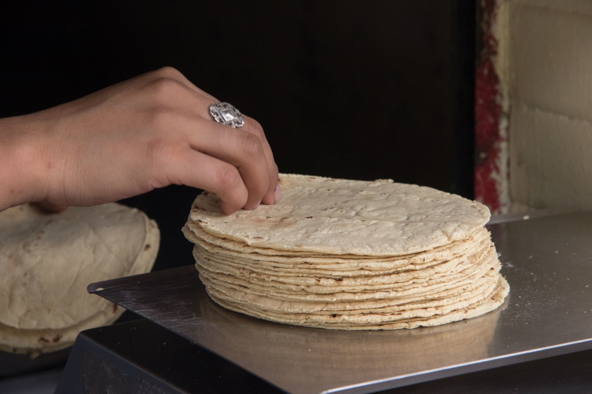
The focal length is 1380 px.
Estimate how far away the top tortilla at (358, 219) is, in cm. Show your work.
Endpoints: (192, 202), (487, 221)
Real span: about 14.0 cm
Span in the image = sqrt((487 - 192)^2 + (221 - 202)^2) = 296 px
Depth = focal length * real span / span in the image = 1380 * 14.0 / 296 = 65.3 cm
